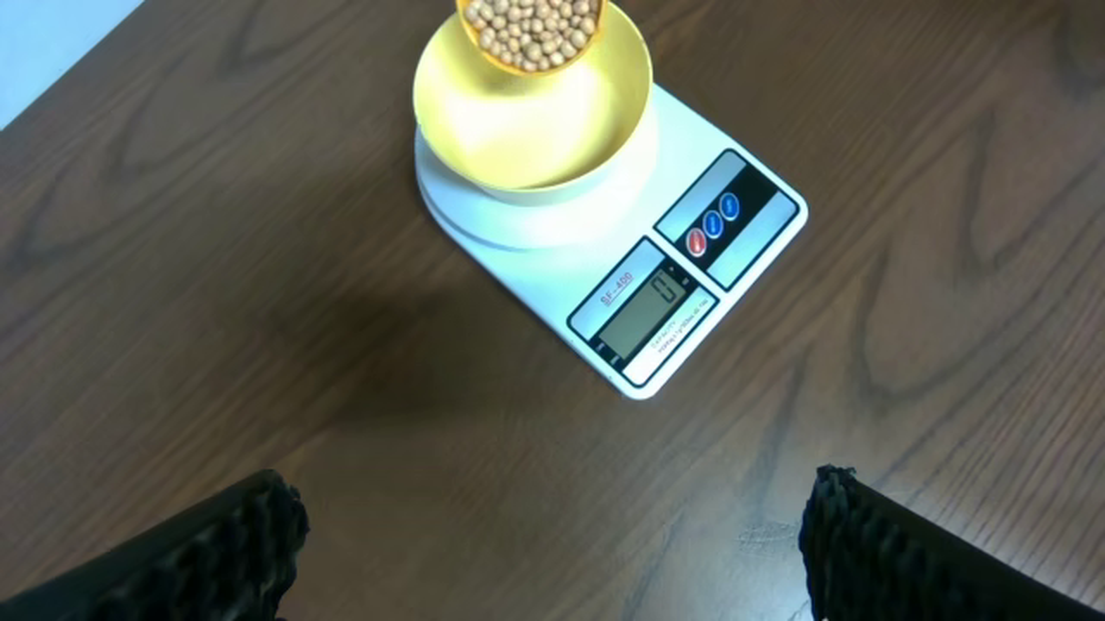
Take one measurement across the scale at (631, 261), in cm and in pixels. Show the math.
Real size: about 15.1 cm
Edges: (512, 290), (680, 103)
Size in pixels = sqrt((680 - 512)^2 + (290 - 103)^2) = 251 px
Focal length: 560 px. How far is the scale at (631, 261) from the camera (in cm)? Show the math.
Distance = focal length * real size / size in pixels = 560 * 15.1 / 251 = 33.7 cm
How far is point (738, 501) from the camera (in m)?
0.296
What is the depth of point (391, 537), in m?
0.307
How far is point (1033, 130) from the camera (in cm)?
33.4
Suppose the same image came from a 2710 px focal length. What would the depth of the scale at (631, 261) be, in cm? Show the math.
Distance = focal length * real size / size in pixels = 2710 * 15.1 / 251 = 163.0 cm
